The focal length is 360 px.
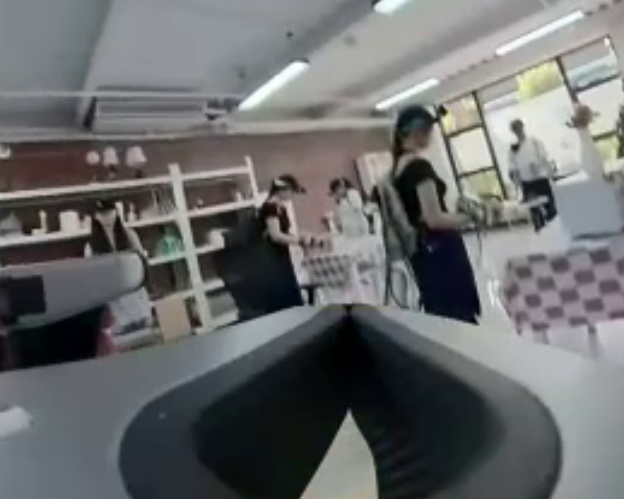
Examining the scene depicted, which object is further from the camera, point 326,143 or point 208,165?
point 326,143

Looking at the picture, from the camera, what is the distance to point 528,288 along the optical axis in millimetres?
1504

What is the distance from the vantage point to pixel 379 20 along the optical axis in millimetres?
3078

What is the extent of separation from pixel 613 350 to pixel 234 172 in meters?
4.117

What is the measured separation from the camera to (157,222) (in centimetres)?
394.4

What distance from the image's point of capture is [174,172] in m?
3.969

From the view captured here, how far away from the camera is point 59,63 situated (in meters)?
2.668

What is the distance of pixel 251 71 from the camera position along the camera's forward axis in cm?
377.5

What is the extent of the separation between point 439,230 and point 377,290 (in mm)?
1583

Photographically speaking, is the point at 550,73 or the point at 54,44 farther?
the point at 550,73

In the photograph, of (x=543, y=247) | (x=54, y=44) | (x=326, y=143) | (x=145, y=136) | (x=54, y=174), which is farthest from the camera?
(x=326, y=143)

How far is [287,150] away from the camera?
5.189 meters

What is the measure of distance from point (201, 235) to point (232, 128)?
1.535 m

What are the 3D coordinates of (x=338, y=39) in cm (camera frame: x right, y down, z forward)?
(22.2, -192.4, 297.6)

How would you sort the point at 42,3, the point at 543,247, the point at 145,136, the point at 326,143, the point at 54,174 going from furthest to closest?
the point at 326,143
the point at 145,136
the point at 54,174
the point at 42,3
the point at 543,247

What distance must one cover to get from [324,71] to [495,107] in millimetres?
2564

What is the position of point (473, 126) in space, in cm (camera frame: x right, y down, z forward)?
(239.6, -171.2, 481.6)

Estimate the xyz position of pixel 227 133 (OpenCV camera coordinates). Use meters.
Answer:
(-1.200, -1.545, 4.836)

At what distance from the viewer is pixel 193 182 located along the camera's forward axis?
4.333 metres

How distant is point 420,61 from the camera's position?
13.466 ft

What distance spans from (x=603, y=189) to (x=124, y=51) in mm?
3600

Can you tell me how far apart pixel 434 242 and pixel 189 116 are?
3.474m
